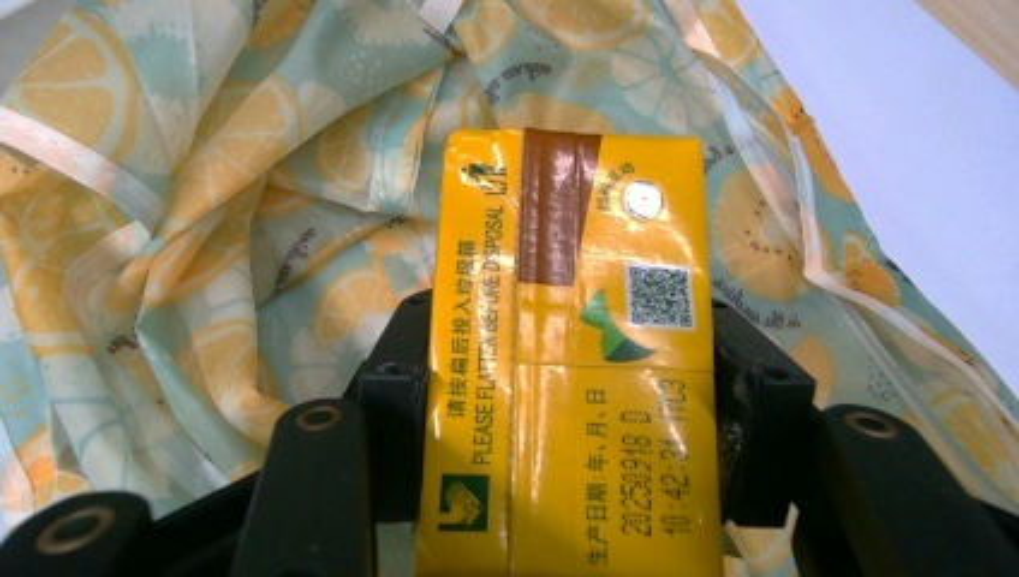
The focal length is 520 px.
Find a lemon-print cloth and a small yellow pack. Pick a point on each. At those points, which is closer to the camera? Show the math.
Lemon-print cloth: at (227, 126), depth ≈ 13.4 cm
Small yellow pack: at (570, 484), depth ≈ 7.3 cm
Comparison: 7.3 < 13.4
Answer: small yellow pack
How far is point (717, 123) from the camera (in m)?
0.174
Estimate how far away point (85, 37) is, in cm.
11.5
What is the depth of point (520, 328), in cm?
7.8
